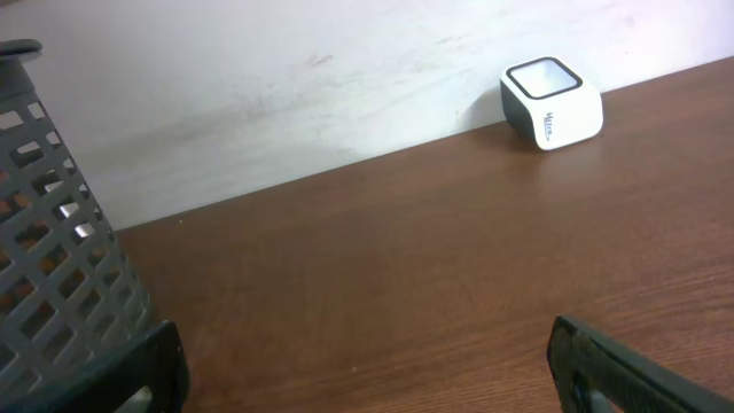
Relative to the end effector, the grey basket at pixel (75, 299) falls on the left.
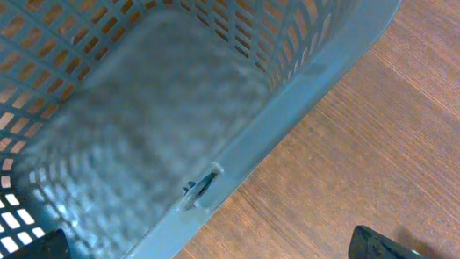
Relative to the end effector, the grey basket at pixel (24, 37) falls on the left.
